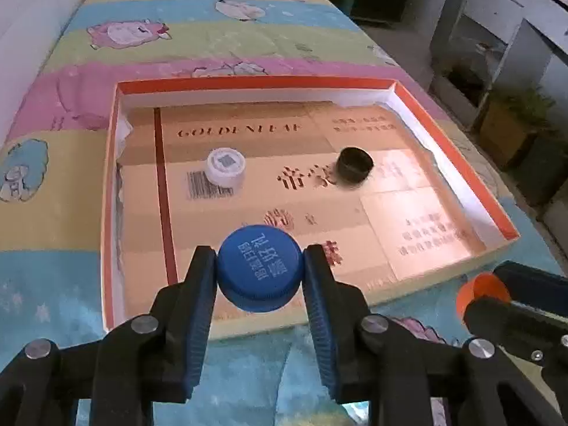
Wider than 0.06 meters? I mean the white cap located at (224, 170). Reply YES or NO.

NO

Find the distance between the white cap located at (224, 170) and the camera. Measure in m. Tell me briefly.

It's 0.257 meters away.

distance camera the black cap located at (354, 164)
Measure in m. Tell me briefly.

It's about 0.293 meters away.

